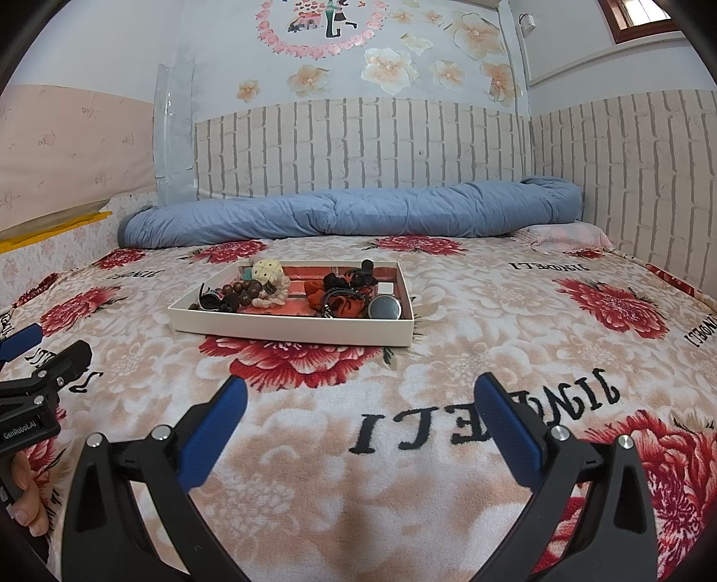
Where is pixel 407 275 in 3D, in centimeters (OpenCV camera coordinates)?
(9.5, -3.7, 54.3)

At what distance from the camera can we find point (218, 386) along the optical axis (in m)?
0.24

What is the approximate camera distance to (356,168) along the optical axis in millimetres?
1246

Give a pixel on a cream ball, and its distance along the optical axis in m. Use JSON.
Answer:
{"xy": [267, 270], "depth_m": 0.461}

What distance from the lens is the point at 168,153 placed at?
1138 mm

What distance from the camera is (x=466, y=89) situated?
1.06m

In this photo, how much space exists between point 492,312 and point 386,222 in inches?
23.52

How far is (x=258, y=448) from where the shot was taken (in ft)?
0.57

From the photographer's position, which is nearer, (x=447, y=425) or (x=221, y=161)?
(x=447, y=425)

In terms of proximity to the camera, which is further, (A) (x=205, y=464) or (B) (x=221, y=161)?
(B) (x=221, y=161)

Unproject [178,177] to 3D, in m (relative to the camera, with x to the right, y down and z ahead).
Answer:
(-1.010, -0.653, 1.198)

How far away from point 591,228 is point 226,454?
122.2 cm

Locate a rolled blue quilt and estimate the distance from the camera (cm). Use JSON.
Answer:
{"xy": [358, 212], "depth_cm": 90.6}

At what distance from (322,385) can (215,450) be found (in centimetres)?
18.8

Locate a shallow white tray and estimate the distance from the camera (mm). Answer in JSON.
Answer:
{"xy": [286, 332], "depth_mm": 316}

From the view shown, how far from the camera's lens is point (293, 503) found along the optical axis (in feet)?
0.43

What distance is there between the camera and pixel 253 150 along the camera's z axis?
1.19 m

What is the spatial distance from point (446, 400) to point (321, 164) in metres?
1.27

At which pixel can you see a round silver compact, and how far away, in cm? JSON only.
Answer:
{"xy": [385, 308], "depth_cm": 34.3}

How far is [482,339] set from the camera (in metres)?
0.31

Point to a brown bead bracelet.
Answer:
(244, 288)
